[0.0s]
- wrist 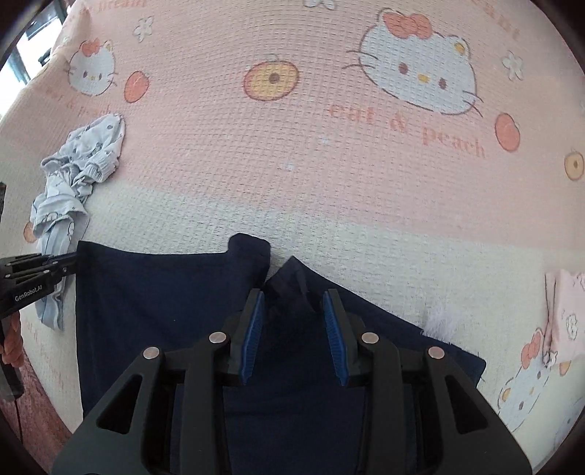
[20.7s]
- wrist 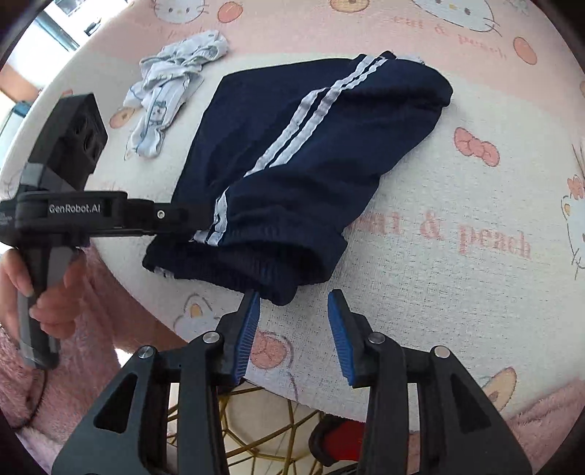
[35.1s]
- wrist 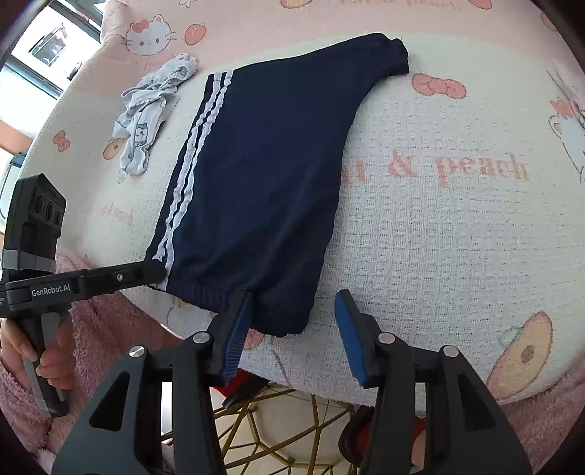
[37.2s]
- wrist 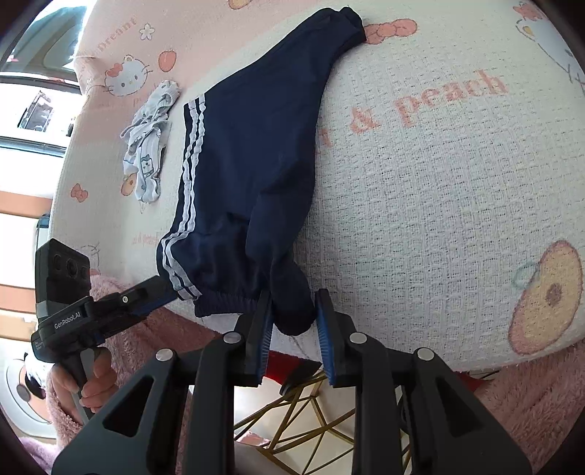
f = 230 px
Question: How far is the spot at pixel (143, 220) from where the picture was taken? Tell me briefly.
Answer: Estimated at 0.344 metres.

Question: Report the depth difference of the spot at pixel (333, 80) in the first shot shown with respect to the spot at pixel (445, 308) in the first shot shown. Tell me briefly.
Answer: The spot at pixel (333, 80) in the first shot shown sits 0.073 metres further back.

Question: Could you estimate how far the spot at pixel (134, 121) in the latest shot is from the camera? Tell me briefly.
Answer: Roughly 0.398 metres from the viewpoint.

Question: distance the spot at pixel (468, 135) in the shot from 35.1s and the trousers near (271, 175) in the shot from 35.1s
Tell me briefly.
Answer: It's about 0.151 metres.

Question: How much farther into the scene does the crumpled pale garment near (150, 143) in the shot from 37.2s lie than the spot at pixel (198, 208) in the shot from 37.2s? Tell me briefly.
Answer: Depth difference is 0.116 metres.

